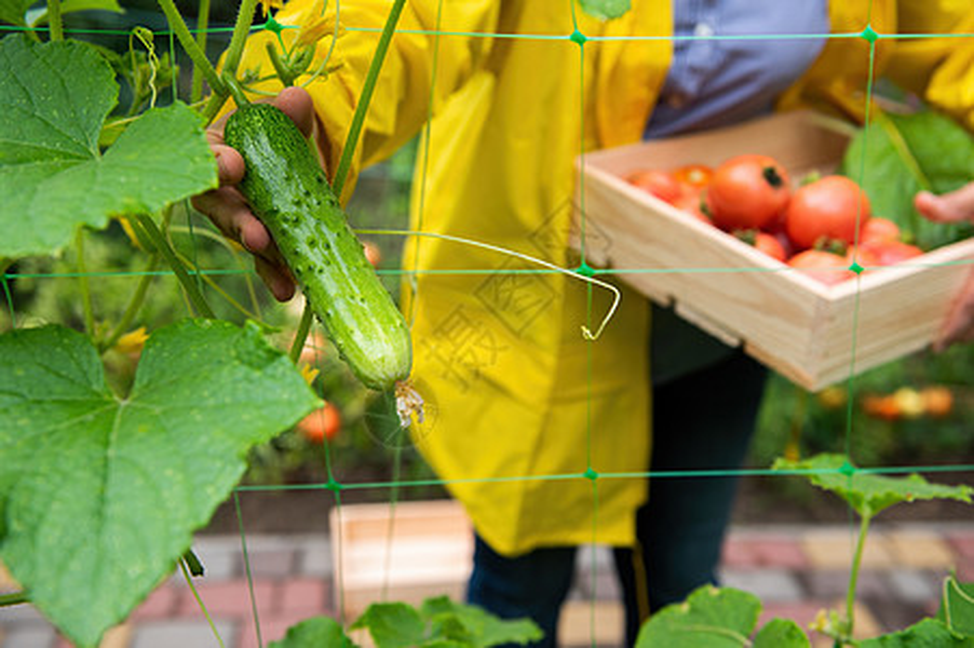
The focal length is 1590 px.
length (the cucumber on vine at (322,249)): 20 cm
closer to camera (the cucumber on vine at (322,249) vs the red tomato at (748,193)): the cucumber on vine
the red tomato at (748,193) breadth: 7 cm
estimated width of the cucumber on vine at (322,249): 4 cm
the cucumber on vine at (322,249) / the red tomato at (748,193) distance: 51 cm
